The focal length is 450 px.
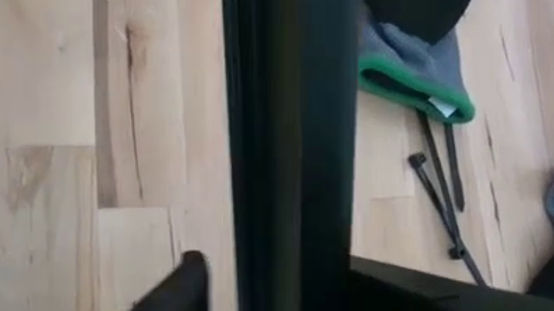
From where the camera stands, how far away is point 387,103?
280 millimetres

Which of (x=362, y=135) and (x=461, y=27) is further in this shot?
(x=461, y=27)

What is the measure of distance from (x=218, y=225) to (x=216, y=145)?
4.1cm

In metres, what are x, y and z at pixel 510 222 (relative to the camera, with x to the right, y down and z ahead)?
(0.140, 0.041, 0.292)

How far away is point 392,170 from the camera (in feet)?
0.889

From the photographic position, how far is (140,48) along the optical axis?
0.233 meters

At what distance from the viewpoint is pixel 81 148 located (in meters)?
0.209

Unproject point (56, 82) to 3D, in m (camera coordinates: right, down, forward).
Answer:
(-0.108, -0.036, 0.212)

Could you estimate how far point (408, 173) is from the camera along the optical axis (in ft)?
0.899

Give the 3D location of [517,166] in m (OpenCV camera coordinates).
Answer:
(0.148, 0.008, 0.305)

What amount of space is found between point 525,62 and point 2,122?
0.324 metres

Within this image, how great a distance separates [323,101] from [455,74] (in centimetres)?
23.8

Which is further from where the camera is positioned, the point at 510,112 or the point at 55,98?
the point at 510,112

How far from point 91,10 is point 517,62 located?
0.272 metres

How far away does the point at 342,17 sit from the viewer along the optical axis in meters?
0.065

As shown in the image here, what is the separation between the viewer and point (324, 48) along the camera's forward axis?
66 mm

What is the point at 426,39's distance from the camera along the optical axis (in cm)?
28.2

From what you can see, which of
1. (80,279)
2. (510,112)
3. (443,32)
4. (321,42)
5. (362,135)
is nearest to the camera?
(321,42)

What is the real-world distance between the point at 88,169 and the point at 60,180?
0.014m

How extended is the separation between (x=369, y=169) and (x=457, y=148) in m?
0.063

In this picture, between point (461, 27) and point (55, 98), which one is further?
point (461, 27)

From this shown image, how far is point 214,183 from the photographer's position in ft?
0.753

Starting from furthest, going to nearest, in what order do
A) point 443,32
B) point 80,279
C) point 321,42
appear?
1. point 443,32
2. point 80,279
3. point 321,42
